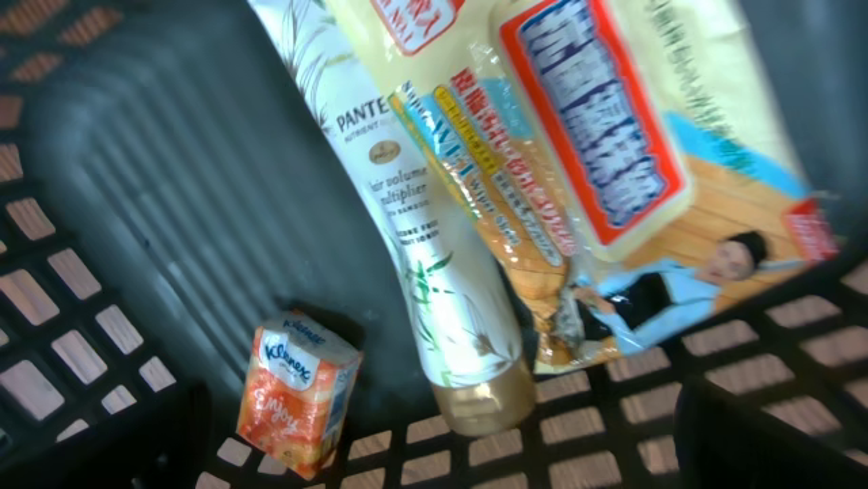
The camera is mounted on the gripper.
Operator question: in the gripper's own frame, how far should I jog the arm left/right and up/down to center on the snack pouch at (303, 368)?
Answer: In the gripper's own frame, pointing the fingers straight at the snack pouch at (303, 368) calls for a shift of 63 mm to the left and 75 mm down.
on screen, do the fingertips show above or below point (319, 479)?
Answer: The fingertips appear above point (319, 479) in the picture.
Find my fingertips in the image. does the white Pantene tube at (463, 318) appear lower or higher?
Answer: The white Pantene tube at (463, 318) is higher in the image.
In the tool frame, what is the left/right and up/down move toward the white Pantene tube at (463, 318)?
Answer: Move 12 mm to the right and 31 mm down.
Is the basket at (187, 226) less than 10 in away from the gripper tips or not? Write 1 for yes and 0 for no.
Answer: 1
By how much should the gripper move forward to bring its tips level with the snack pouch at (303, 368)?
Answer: Approx. 94 mm.
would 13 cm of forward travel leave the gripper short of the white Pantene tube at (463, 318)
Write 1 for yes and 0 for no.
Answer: 0
